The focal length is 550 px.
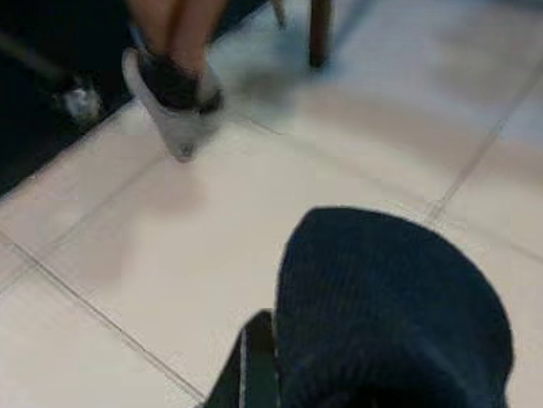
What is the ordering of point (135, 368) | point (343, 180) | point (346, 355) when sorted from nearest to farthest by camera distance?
point (346, 355) → point (135, 368) → point (343, 180)

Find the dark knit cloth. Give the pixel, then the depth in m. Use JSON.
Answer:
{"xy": [386, 304], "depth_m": 0.077}

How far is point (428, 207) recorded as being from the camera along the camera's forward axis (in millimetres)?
1067

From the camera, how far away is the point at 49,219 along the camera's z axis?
1111 millimetres

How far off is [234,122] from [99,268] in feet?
1.494

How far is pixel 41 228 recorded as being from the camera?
3.597 feet

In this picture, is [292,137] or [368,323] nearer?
[368,323]

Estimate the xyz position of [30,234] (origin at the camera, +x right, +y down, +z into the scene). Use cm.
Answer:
(-47.5, 6.1, 108.8)

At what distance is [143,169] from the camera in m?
1.186

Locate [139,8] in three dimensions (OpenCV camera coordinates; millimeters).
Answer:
(-209, -309, 891)

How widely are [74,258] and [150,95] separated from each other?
33.8 centimetres

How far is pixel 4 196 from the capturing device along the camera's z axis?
115.1cm

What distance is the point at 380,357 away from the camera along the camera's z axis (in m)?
0.067

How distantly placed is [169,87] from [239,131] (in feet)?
0.820

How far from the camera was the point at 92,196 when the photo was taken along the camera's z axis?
3.753 ft

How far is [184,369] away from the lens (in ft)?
2.910

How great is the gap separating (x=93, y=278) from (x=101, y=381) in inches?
7.95
